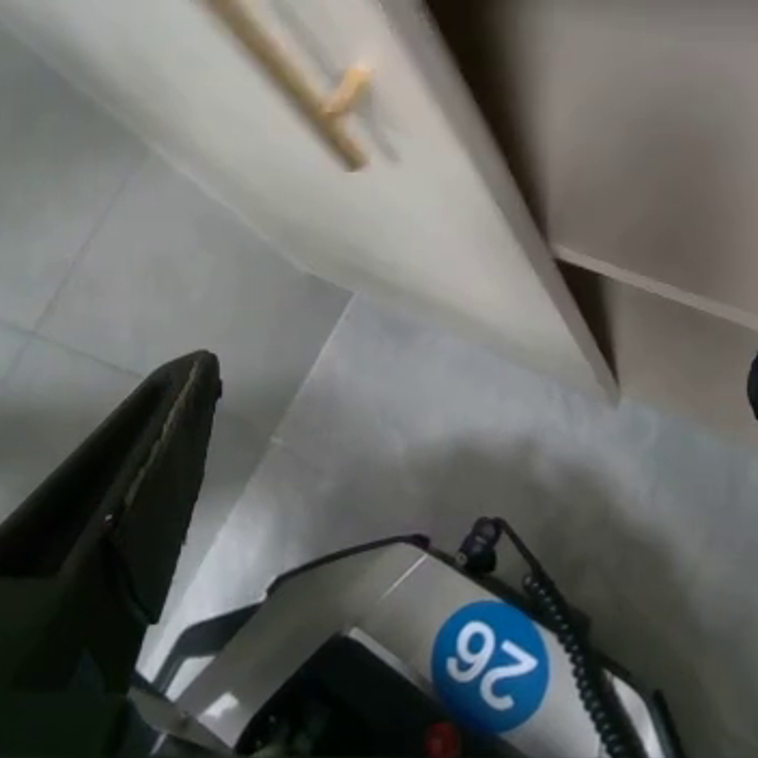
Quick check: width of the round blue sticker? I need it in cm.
9.4 cm

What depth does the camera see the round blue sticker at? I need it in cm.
54.9 cm

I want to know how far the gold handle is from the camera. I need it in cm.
28.2 cm

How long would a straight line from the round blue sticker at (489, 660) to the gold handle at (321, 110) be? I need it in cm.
43.2 cm

